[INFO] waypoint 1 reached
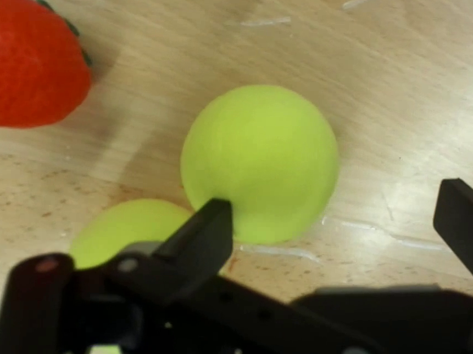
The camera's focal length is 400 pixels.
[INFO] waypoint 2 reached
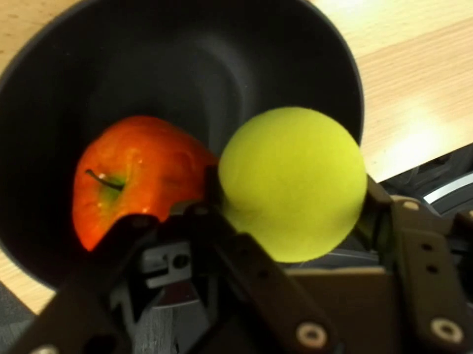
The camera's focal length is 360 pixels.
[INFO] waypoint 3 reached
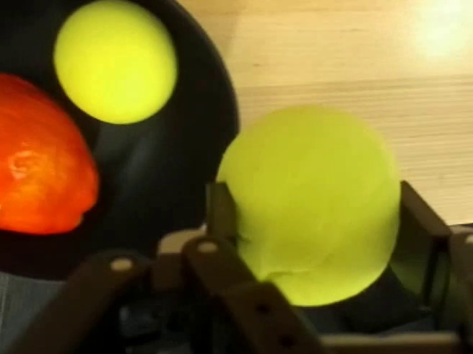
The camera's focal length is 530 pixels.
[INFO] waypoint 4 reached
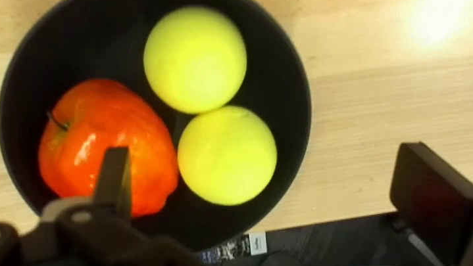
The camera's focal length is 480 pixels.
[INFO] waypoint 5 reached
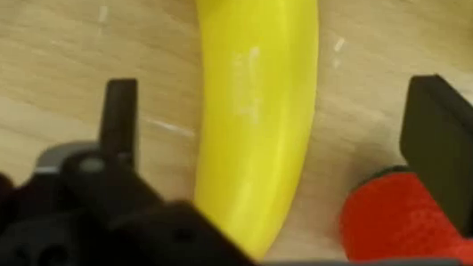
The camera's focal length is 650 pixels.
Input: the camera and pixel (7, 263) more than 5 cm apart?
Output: yes
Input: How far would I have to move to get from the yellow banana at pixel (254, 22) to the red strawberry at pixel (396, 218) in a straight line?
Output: 7.2 cm
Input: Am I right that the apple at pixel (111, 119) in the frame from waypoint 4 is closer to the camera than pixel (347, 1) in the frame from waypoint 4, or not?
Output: yes
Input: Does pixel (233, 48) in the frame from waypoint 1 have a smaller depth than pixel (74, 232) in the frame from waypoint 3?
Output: yes
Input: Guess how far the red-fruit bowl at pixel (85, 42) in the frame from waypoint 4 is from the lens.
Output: 27.8 cm
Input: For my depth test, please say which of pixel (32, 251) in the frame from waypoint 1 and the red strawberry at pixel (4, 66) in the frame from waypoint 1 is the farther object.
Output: pixel (32, 251) in the frame from waypoint 1
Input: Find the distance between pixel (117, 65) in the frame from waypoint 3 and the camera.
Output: 23.7 cm
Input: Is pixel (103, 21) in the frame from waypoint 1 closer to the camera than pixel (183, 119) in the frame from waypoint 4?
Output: yes
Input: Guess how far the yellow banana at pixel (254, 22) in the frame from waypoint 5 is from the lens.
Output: 18.7 cm
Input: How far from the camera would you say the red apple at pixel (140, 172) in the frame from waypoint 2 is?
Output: 14.9 cm
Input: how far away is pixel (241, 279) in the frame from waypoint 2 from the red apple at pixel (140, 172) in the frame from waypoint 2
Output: 8.3 cm
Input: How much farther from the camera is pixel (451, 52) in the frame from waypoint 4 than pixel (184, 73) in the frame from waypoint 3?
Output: 5.2 cm
